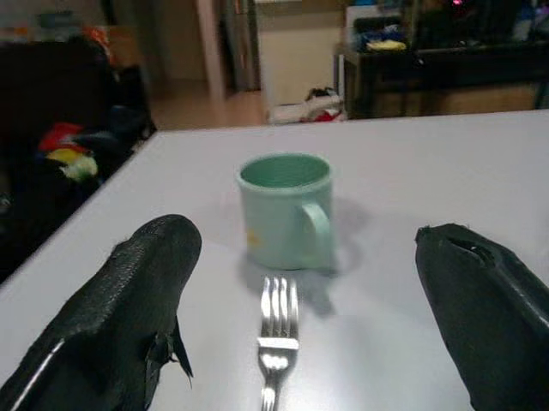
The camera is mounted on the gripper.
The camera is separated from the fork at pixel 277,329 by 23.2 centimeters.
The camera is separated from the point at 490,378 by 7.0 centimeters.
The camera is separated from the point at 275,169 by 31.5 centimeters.
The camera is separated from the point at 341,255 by 30.3 centimeters.
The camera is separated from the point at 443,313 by 8.6 centimeters.
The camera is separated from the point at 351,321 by 23.8 centimeters.
